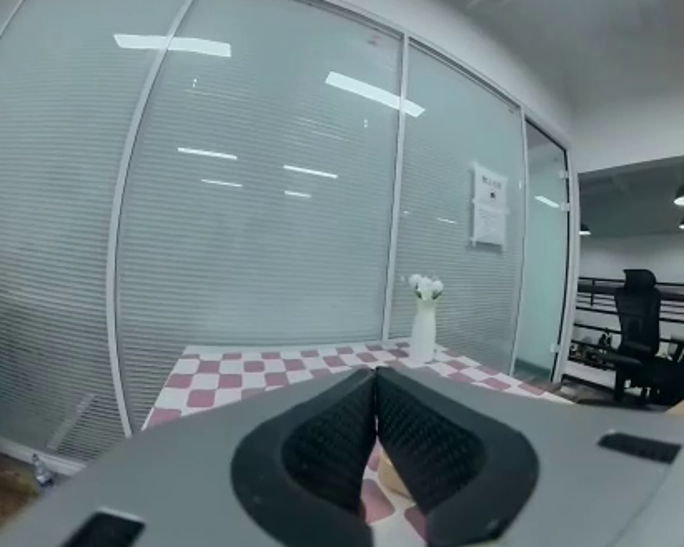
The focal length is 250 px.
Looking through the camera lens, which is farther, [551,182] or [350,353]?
[551,182]

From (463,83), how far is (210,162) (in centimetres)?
146.0

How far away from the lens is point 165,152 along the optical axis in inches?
29.32

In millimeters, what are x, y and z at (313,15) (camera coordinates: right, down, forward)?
(-169, -1202, 828)

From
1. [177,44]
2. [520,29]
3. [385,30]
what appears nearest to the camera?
[177,44]

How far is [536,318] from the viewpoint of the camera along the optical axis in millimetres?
1656

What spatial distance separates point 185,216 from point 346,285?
0.66 meters

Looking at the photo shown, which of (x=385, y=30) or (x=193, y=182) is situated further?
(x=385, y=30)

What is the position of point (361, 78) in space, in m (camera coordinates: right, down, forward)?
(0.075, -0.893, 0.950)

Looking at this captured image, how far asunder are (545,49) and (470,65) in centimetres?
124.3

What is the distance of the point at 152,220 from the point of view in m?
0.76

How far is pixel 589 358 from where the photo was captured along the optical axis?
2037 mm

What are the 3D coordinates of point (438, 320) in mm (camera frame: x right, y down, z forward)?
(487, 247, 1228)

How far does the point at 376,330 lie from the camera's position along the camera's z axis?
110.6 centimetres

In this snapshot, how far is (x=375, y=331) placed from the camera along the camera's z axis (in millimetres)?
1103

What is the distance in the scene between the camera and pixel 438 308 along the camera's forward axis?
1221 mm

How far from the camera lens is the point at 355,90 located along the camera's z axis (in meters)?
0.95

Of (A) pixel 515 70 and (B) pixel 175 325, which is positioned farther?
(A) pixel 515 70

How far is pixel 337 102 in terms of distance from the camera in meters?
0.93

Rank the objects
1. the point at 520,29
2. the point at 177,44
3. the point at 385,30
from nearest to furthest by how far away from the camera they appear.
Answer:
1. the point at 177,44
2. the point at 385,30
3. the point at 520,29

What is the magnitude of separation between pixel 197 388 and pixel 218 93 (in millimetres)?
988

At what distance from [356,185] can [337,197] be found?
10.5 cm

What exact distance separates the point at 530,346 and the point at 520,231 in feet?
3.14
